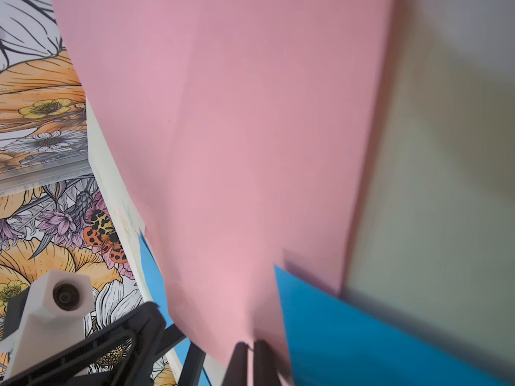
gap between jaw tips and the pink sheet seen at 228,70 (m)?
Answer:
About 0.089m from the pink sheet seen at 228,70.
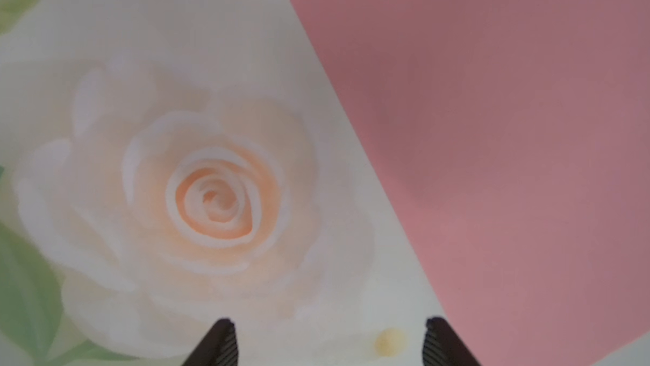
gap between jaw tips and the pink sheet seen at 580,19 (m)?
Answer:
About 0.117m from the pink sheet seen at 580,19.
